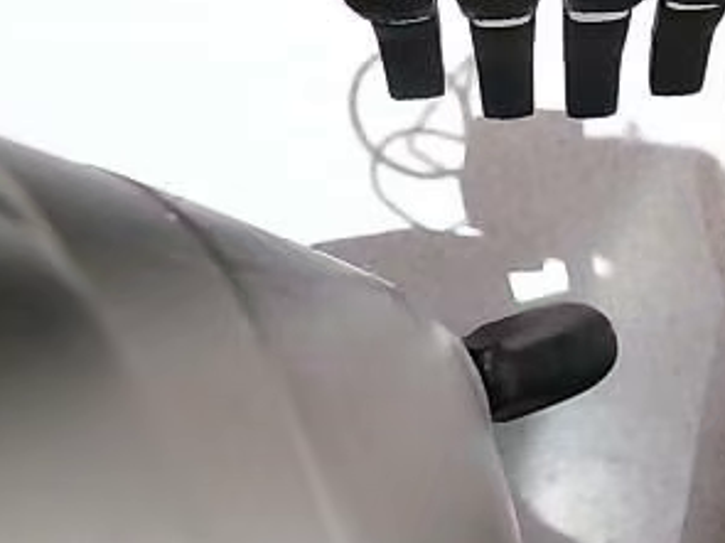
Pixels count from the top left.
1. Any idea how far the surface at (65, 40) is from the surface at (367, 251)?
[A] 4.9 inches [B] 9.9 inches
[B]
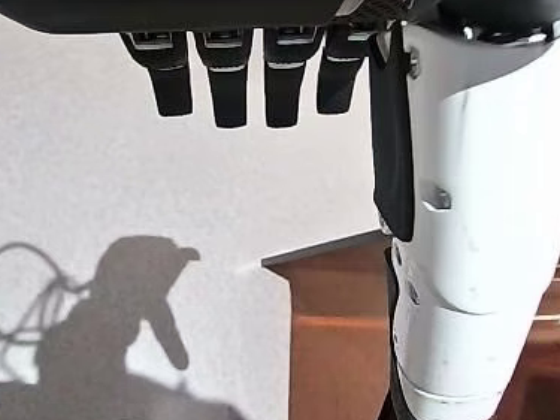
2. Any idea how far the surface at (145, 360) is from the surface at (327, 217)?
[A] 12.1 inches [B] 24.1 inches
[A]
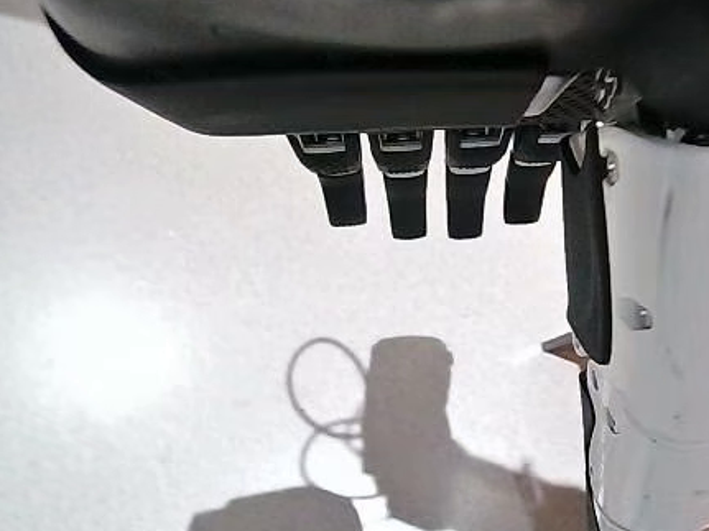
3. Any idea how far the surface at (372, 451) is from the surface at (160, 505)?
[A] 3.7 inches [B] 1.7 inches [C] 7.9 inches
[C]
